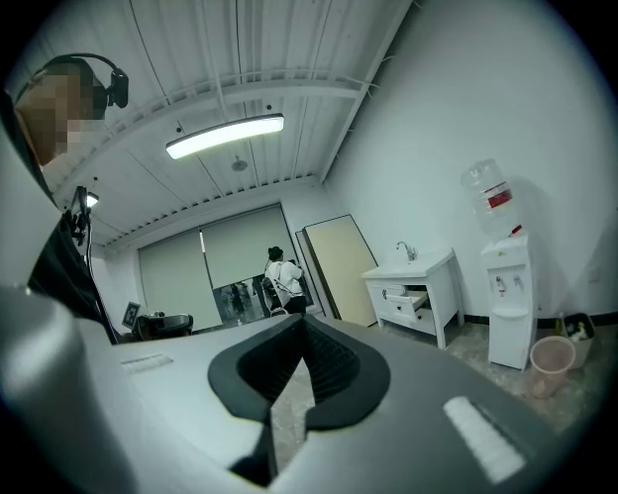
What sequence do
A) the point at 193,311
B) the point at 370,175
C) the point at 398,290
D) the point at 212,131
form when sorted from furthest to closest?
the point at 193,311 → the point at 370,175 → the point at 398,290 → the point at 212,131

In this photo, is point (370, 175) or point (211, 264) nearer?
point (370, 175)

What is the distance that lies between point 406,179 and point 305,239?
5.802 feet

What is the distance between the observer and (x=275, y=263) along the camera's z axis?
205.1cm

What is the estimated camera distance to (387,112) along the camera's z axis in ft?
3.79

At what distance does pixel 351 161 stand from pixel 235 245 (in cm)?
253.6

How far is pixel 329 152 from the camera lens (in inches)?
87.17

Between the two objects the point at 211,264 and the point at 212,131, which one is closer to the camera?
the point at 212,131

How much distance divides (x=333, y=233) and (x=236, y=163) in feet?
5.71

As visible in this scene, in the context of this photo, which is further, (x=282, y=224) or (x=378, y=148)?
(x=282, y=224)

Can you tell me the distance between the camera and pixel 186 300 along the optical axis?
234.4 centimetres

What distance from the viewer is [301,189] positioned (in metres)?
2.97

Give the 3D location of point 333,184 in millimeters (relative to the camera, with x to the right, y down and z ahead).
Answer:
(487, -1245, 2816)

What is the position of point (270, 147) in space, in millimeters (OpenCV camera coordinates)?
(-550, -1443, 1865)

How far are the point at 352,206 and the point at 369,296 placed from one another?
1515mm

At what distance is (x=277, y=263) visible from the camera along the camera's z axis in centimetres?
204.5

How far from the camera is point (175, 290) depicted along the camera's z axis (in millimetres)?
2329

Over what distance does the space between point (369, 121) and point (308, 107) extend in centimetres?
77.4

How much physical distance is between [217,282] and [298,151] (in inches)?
107.86

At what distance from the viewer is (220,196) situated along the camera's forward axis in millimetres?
2527

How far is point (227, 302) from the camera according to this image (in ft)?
8.16

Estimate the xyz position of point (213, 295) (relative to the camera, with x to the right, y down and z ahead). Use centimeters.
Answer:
(-179.1, 92.6, 246.4)

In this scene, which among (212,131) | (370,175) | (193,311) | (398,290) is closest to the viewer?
(212,131)
